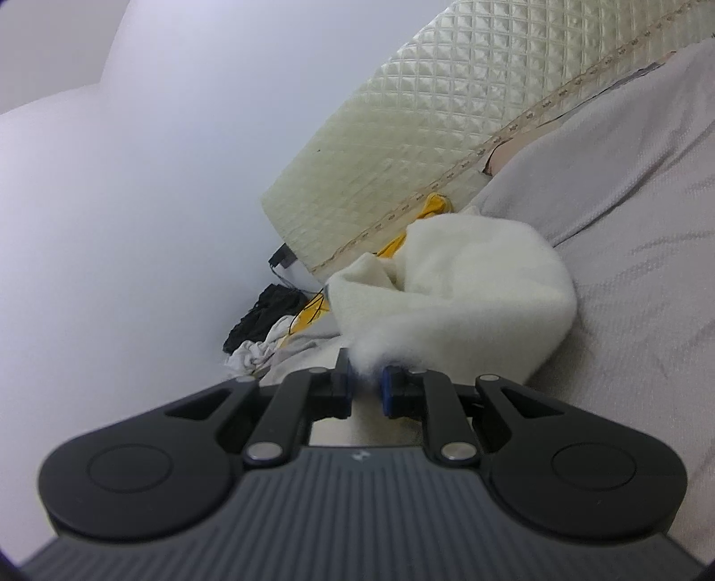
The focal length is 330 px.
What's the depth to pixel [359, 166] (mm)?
1026 mm
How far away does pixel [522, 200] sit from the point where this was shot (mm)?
563 mm
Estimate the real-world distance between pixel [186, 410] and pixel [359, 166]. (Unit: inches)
40.7 in
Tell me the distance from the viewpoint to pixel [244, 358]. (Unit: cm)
127.0 cm
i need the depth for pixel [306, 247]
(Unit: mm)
1275 mm
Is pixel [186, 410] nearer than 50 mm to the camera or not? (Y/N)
N
